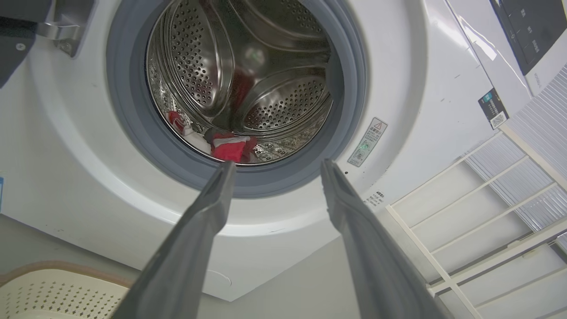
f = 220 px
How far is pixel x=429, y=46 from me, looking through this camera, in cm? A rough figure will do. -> From the viewpoint of this photo, pixel x=429, y=46 is 25cm away.
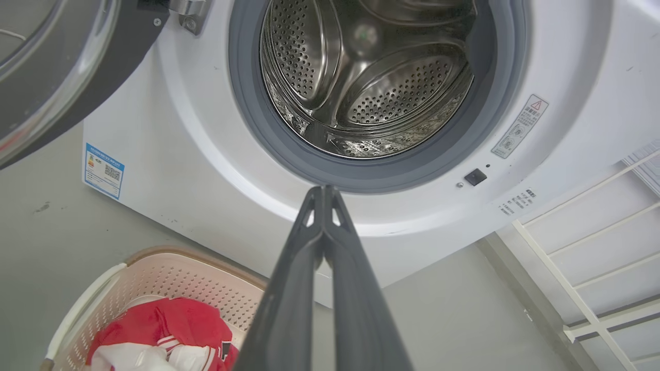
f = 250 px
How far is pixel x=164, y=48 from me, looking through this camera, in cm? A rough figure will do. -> From the viewpoint of this photo, pixel x=164, y=48 is 30cm away.
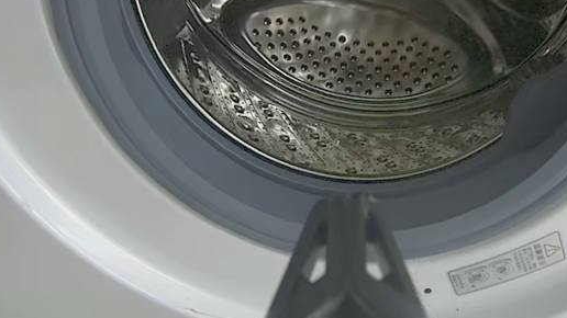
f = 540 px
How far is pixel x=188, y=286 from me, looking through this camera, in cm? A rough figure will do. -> From the viewpoint of this photo, pixel x=188, y=286 is 42cm away.
